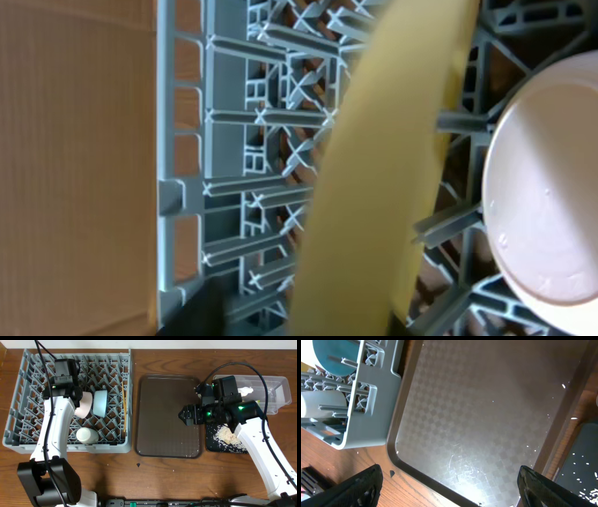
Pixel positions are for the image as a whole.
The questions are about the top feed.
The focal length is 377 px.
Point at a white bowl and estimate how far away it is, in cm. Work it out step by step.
Location: (571, 188)
Edge pixels: (564, 60), (564, 330)
Size in pixels = 330 − 60 = 270 px
Actual size ≈ 9.7 cm
Depth = focal length × actual size ÷ size in pixels = 377 × 9.7 ÷ 270 = 13.5 cm
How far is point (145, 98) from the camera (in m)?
0.48
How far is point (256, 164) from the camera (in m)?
0.35
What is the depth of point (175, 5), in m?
0.30
